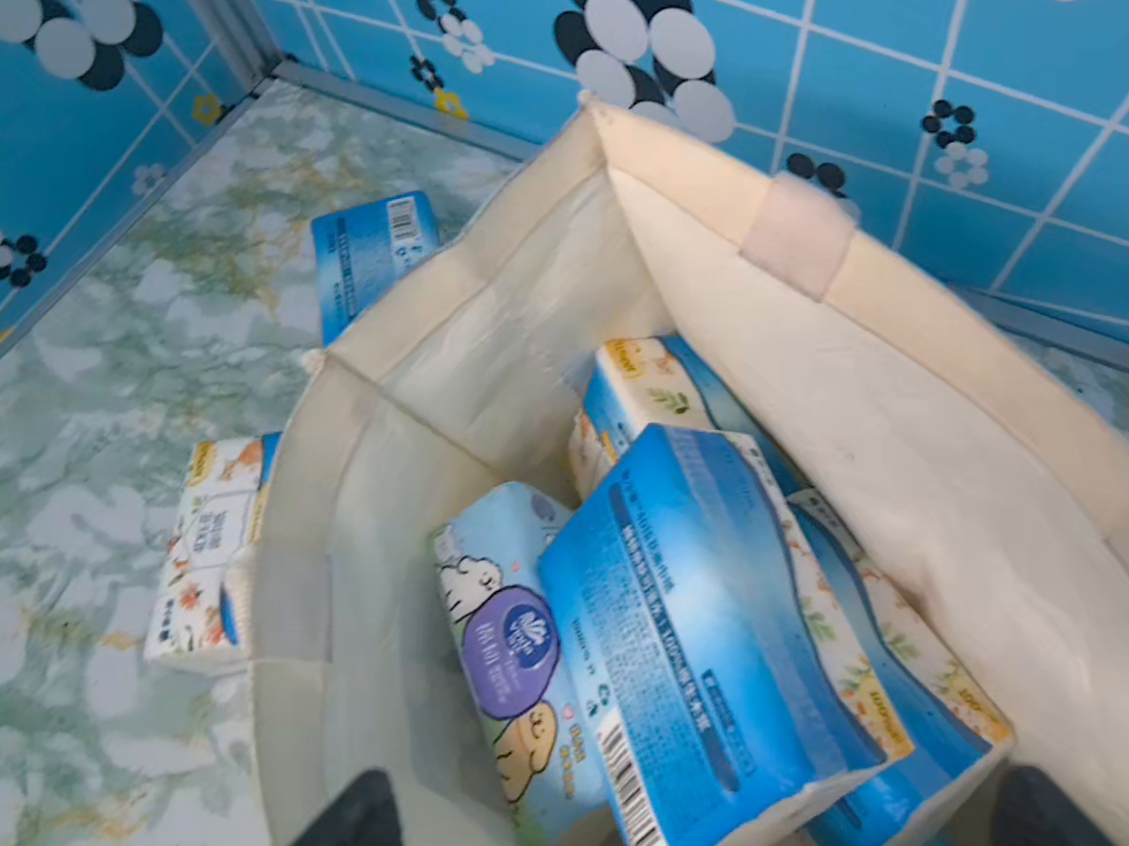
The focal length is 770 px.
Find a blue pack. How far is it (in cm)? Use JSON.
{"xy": [737, 745], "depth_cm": 24.6}
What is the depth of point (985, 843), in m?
0.36
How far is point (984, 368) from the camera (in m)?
0.26
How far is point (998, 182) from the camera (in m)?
0.54
